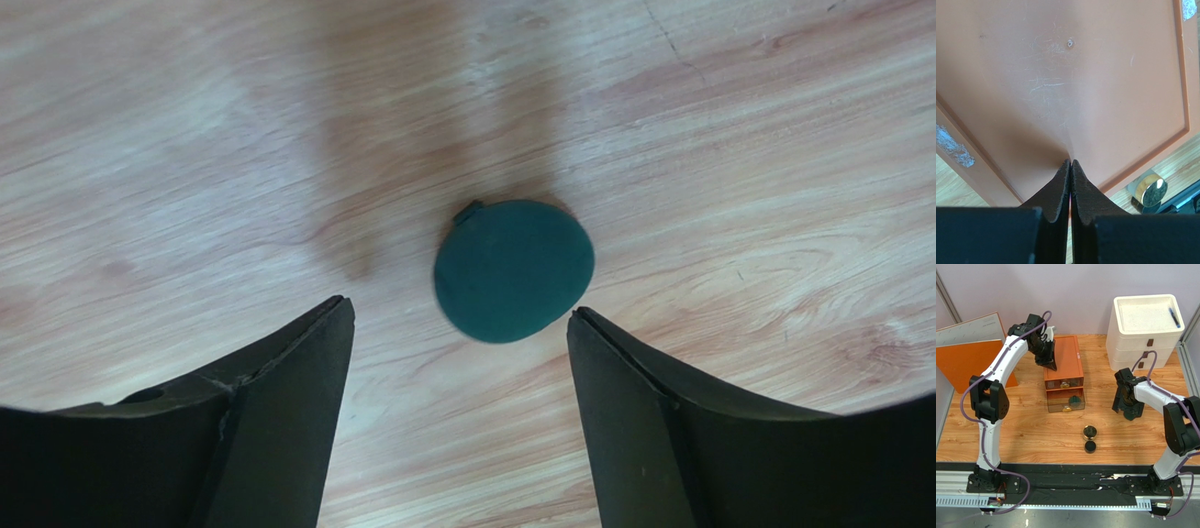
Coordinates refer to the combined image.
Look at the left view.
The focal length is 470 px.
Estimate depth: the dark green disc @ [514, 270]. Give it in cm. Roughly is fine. 15 cm
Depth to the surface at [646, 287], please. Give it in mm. 169 mm
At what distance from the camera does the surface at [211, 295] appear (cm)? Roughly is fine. 16 cm
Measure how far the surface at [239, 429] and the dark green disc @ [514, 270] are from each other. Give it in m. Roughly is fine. 0.10 m
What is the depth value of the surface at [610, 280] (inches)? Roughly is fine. 7 in
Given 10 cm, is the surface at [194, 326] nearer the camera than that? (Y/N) N
